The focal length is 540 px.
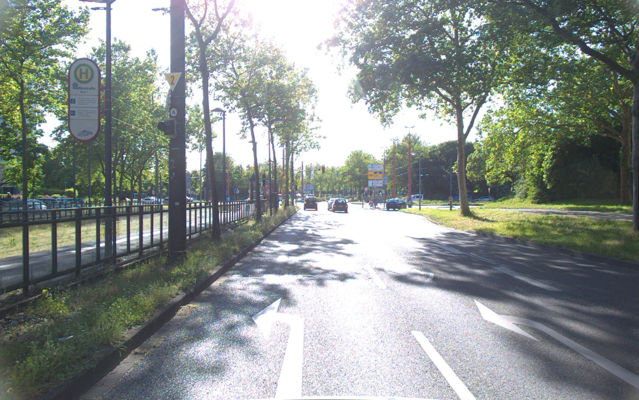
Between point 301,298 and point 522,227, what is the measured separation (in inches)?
620

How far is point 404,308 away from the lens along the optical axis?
7.68 meters

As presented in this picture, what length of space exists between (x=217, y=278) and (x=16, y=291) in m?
3.97

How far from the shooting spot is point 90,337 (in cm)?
492

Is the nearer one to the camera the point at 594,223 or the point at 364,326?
the point at 364,326

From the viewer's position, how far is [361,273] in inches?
433

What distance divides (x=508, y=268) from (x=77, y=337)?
32.0 feet

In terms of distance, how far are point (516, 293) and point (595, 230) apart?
1156 cm

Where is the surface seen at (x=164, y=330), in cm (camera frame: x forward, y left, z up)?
(625, 187, -148)

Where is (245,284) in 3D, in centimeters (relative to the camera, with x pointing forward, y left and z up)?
(958, 141, -149)

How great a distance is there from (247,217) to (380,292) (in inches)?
738

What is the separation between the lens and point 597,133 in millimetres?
36603

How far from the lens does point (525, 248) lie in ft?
56.1

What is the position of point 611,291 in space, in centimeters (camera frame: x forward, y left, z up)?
(923, -493, -155)

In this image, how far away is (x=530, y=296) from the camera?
28.8ft

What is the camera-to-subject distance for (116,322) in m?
5.57

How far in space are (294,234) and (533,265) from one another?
39.1 feet

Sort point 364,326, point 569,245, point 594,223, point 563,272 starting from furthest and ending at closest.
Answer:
1. point 594,223
2. point 569,245
3. point 563,272
4. point 364,326

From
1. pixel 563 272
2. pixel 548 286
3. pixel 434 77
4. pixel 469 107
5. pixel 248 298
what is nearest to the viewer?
pixel 248 298

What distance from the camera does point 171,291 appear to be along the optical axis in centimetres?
751

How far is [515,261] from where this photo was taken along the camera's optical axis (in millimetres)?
13476

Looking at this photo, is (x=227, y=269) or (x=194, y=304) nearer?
(x=194, y=304)

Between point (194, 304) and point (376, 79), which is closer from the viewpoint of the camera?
point (194, 304)
